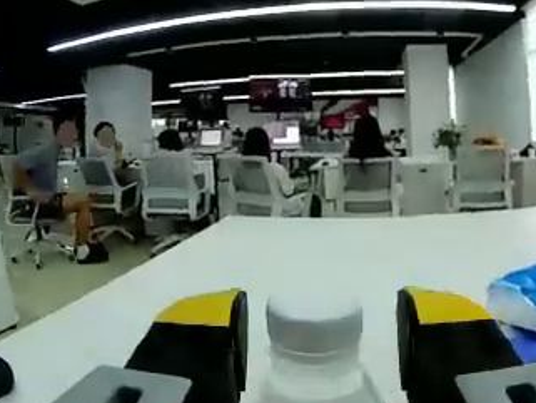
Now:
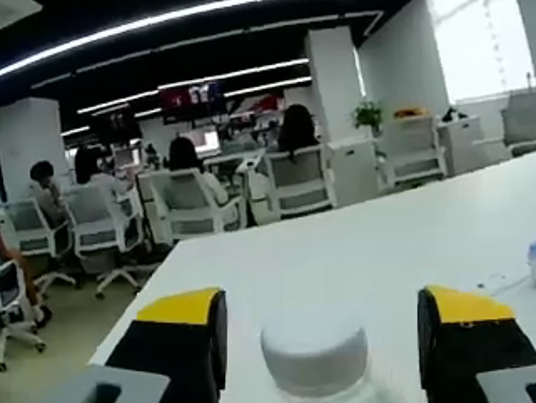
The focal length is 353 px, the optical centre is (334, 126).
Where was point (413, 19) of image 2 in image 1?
[509, 47]
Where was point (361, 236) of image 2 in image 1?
[378, 244]
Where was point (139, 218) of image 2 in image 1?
[209, 193]
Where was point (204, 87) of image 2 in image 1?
[293, 84]
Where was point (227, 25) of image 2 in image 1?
[326, 27]
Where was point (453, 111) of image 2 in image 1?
[531, 147]
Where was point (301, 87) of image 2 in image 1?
[394, 98]
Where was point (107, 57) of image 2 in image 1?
[204, 39]
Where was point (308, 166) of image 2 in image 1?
[377, 176]
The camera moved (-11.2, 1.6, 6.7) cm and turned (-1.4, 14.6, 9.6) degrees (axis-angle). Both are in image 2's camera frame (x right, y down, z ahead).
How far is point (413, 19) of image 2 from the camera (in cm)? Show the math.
Match in image 1: (509, 47)
Lens distortion: too large to triangulate
Depth ≈ 582.1 cm
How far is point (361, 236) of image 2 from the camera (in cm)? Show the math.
Match in image 1: (378, 244)
Lens distortion: too large to triangulate
Depth ≈ 71.0 cm
